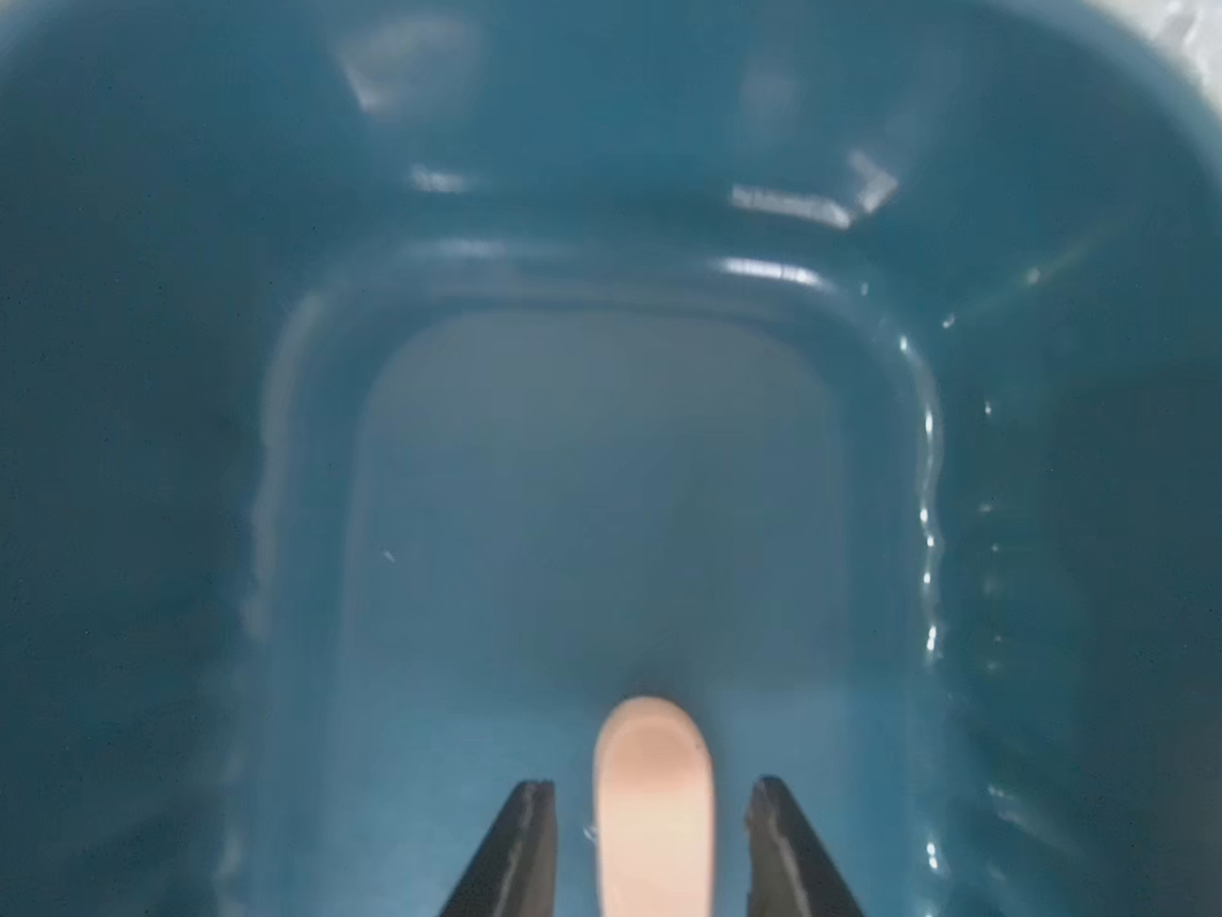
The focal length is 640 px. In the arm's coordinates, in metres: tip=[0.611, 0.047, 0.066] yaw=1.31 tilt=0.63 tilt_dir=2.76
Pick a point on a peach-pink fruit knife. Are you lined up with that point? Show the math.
Peach-pink fruit knife: at (656, 823)
Where the gripper would land if lowered straight down: (641, 757)
Gap right in the image: about 0.003 m
Gap up in the image: about -0.010 m
Image right, in the arm's axes = (cos(yaw), sin(yaw)) = (cos(1.31), sin(1.31)) = (0.258, 0.966)
Image up, in the arm's axes = (-sin(yaw), cos(yaw)) = (-0.966, 0.258)
Move = gap right * image right + gap up * image up = 0.003 * (0.258, 0.966) + (-0.010) * (-0.966, 0.258) = (0.010, 0.000) m
Goal = tip + move = (0.611, 0.047) + (0.010, 0.000) = (0.621, 0.047) m
Length of the move = sqrt(0.010^2 + 0.000^2) = 0.010 m
Lined up (within 0.02 m)? 0.010 < 0.02, so yes
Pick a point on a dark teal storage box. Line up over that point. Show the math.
Dark teal storage box: at (61, 431)
Where the gripper would land if lowered straight down: (641, 757)
Gap right in the image: about -0.082 m
Gap up in the image: about 0.048 m
Image right, in the arm's axes = (cos(yaw), sin(yaw)) = (cos(1.31), sin(1.31)) = (0.258, 0.966)
Image up, in the arm's axes = (-sin(yaw), cos(yaw)) = (-0.966, 0.258)
Move = gap right * image right + gap up * image up = -0.082 * (0.258, 0.966) + 0.048 * (-0.966, 0.258) = (-0.068, -0.067) m
Goal = tip + move = (0.611, 0.047) + (-0.068, -0.067) = (0.543, -0.020) m
Length of the move = sqrt((-0.068)^2 + (-0.067)^2) = 0.095 m
Lined up before moving (within 0.02 m)? 0.095 >= 0.02, so no
